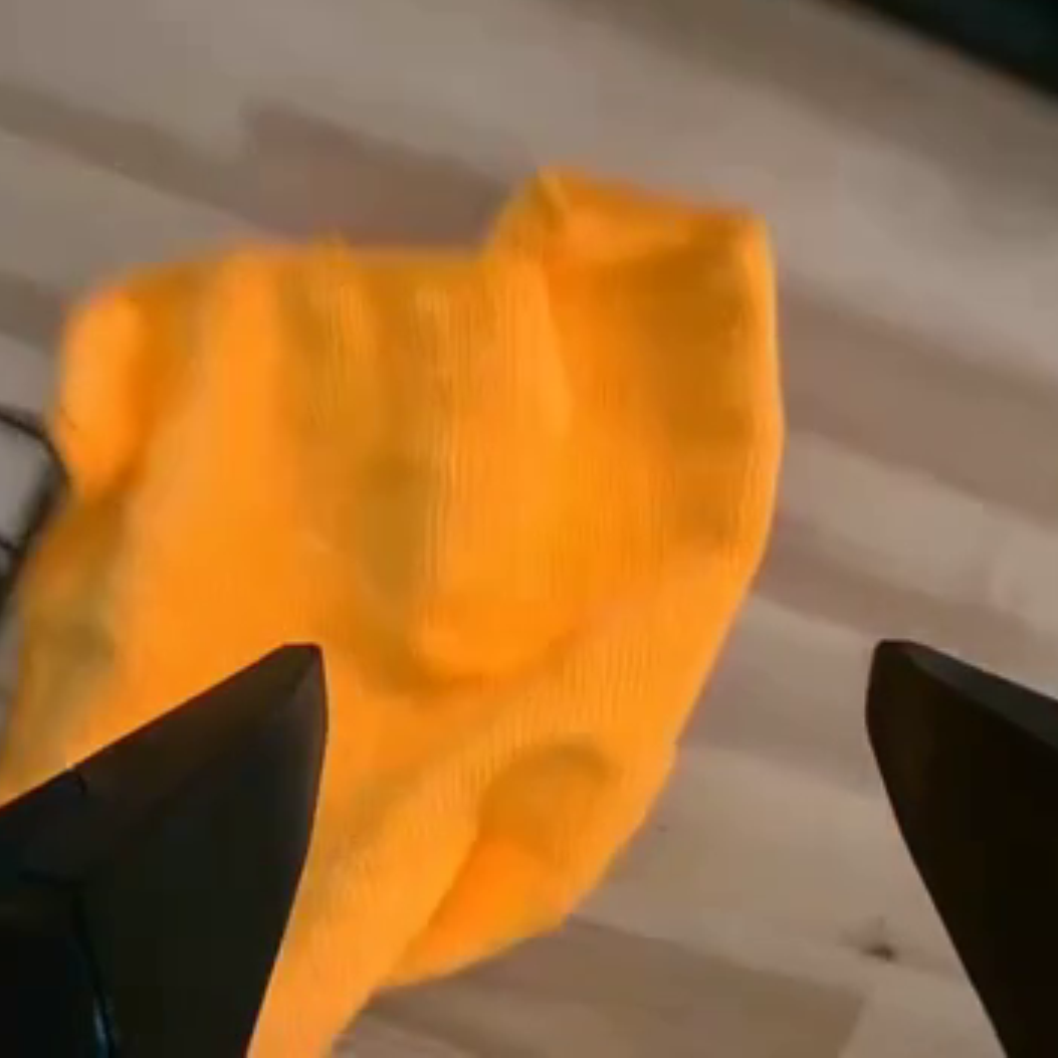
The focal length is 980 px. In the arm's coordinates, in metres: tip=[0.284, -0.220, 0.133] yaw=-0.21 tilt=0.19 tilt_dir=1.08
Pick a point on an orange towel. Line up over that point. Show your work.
Orange towel: pixel (423, 453)
Going straight down, the gripper lands at: (536, 502)
Gap right in the image: about -0.026 m
Gap up in the image: about 0.012 m
Image right, in the arm's axes = (cos(yaw), sin(yaw)) = (cos(-0.21), sin(-0.21)) = (0.978, -0.208)
Image up, in the arm's axes = (-sin(yaw), cos(yaw)) = (0.208, 0.978)
Move = gap right * image right + gap up * image up = -0.026 * (0.978, -0.208) + 0.012 * (0.208, 0.978) = (-0.023, 0.017) m
New position = tip + move = (0.284, -0.220) + (-0.023, 0.017) = (0.261, -0.203) m
Length of the move = sqrt((-0.023)^2 + 0.017^2) = 0.029 m
Lined up to begin with (within 0.02 m)? 0.029 >= 0.02, so no
